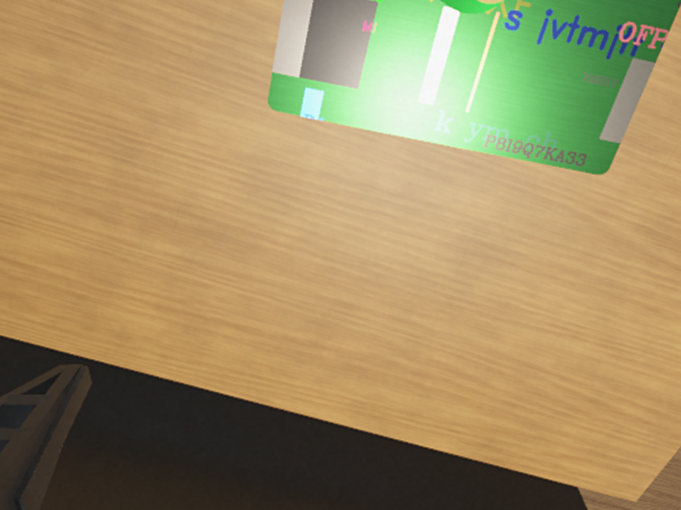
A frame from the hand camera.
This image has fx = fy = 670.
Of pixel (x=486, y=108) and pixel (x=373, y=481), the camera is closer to pixel (x=486, y=108).
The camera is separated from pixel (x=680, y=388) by 66 cm.
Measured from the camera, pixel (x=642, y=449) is 70 cm away.
